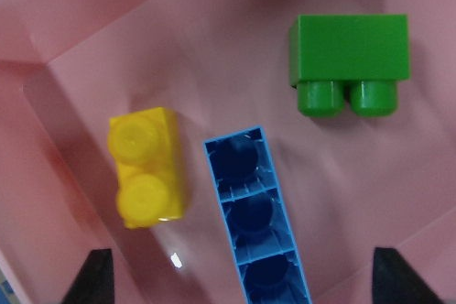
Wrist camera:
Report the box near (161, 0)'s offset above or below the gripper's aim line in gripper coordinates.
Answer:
Up: 11.1 cm.
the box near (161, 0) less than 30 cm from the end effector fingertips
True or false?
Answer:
True.
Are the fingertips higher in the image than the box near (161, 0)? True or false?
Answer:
False.
